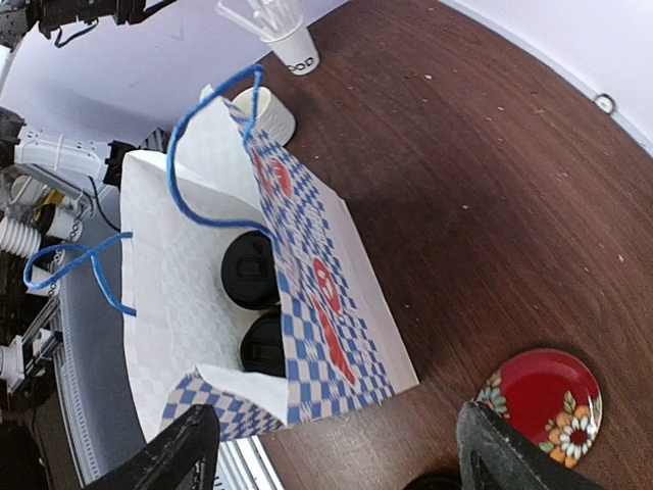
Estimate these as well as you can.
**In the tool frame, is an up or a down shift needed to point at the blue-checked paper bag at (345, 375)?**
Down

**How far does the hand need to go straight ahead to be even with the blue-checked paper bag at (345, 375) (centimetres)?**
10.7 cm

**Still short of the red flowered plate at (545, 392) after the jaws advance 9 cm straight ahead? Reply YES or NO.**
YES

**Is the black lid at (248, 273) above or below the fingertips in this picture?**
Above

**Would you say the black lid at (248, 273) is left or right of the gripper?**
Left

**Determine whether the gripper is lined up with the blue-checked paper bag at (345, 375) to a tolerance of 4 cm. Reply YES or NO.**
NO

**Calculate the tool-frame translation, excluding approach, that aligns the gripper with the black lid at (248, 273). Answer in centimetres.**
9.2 cm to the left and 9.0 cm down

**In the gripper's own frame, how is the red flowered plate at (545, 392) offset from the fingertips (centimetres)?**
24.1 cm to the right, 19.6 cm down and 16.0 cm forward

